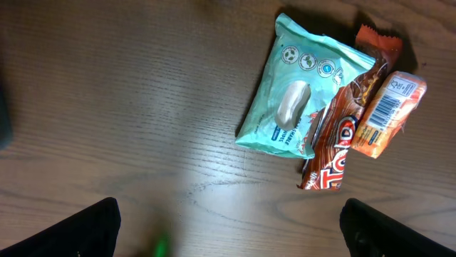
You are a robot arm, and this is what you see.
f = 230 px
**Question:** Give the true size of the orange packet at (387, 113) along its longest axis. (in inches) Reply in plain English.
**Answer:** At its longest, the orange packet at (387, 113) measures roughly 3.1 in.

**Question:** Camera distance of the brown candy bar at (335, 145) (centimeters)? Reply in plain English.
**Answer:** From where the picture was taken, the brown candy bar at (335, 145) is about 22.1 cm away.

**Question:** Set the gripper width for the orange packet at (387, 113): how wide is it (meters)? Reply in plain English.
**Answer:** Width-wise, the orange packet at (387, 113) comes in at 0.036 m.

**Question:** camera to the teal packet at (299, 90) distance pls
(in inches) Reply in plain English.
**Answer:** Looking through the camera, the teal packet at (299, 90) is about 7.4 in away.

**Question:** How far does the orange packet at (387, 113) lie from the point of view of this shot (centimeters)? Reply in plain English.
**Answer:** The depth of the orange packet at (387, 113) is 20.5 cm.

